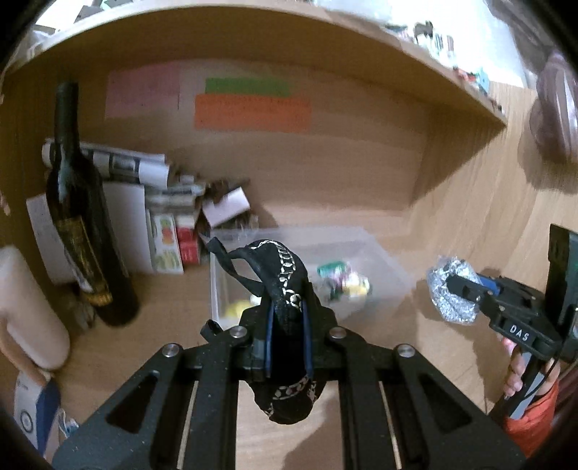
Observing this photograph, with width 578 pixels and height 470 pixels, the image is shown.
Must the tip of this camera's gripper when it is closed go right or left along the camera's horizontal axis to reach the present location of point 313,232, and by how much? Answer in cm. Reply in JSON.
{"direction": "right", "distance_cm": 4.1}

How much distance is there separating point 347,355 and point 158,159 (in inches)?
10.42

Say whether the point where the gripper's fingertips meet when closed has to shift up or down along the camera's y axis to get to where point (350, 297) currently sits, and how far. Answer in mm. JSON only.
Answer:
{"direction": "down", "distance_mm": 40}

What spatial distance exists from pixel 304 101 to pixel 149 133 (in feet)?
0.915

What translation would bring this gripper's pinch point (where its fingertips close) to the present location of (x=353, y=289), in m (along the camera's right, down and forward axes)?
(0.079, 0.033, 0.124)

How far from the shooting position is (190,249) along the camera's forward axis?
0.320 metres

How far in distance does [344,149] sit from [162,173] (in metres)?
0.337

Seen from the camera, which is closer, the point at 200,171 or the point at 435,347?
the point at 435,347

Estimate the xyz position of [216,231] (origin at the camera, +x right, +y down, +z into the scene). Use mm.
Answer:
(-102, -2, 306)

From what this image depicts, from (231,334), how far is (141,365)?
215 millimetres

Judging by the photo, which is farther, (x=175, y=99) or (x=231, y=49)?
(x=175, y=99)

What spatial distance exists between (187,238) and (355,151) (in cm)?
35.7

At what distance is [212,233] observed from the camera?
0.303 metres

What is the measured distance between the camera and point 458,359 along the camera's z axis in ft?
0.720

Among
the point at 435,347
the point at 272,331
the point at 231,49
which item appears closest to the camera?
the point at 272,331

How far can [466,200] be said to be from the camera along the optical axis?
35.5cm

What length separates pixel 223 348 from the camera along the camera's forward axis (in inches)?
2.66

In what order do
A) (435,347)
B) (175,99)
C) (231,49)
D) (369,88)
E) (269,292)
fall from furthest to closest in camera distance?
1. (369,88)
2. (175,99)
3. (435,347)
4. (231,49)
5. (269,292)

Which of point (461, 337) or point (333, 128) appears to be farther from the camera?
point (333, 128)

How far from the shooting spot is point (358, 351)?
66mm

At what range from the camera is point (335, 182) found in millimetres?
449

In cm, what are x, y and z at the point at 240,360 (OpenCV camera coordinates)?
(-1.7, 4.5, 6.8)

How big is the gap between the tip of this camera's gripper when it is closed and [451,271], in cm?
17.4

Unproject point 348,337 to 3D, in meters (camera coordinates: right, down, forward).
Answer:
(0.022, 0.039, 0.074)

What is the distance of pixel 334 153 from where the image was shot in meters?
0.414

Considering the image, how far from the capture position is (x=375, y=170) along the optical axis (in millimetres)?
456

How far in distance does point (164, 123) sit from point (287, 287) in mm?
355
